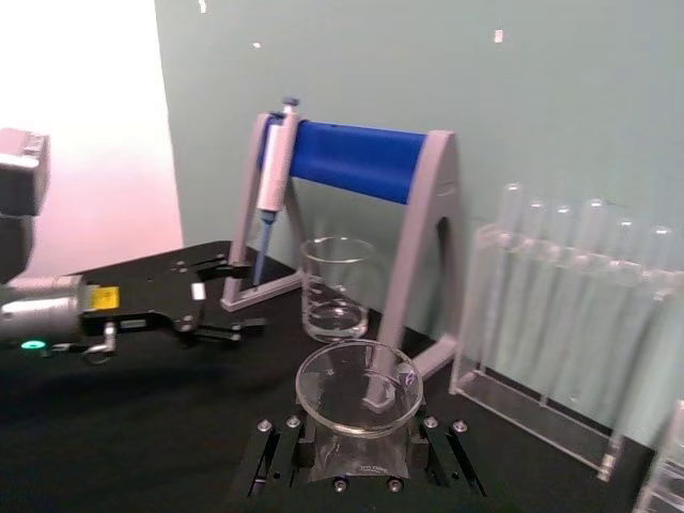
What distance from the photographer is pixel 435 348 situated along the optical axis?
0.502 m

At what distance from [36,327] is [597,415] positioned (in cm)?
51.1

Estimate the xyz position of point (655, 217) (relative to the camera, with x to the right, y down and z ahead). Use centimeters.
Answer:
(26.1, -3.2, 34.4)

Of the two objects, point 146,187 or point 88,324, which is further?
point 146,187

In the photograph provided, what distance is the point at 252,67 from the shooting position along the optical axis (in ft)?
2.293

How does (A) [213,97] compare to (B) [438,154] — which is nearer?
(B) [438,154]

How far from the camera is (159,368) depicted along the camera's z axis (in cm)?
47.4

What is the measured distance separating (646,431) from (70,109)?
3.509 ft

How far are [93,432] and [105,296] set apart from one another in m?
0.136

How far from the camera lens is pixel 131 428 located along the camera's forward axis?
1.285 feet

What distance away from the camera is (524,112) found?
0.400 metres

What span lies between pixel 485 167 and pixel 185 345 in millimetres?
344

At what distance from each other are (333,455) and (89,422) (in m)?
0.360

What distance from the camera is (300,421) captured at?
140 mm

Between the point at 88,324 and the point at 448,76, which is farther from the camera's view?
the point at 448,76

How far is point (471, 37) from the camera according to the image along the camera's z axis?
0.420 metres

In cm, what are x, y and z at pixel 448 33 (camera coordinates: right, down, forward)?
(11.4, -23.3, 43.7)

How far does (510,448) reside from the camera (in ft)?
1.255

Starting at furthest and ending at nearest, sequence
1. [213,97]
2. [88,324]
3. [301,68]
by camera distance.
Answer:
[213,97]
[301,68]
[88,324]

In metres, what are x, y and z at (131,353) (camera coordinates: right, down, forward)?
(-0.247, 0.115, 0.498)

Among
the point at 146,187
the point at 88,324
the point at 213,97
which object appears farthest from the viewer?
the point at 146,187

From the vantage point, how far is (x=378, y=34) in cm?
50.0

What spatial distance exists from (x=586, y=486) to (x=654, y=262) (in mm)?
192
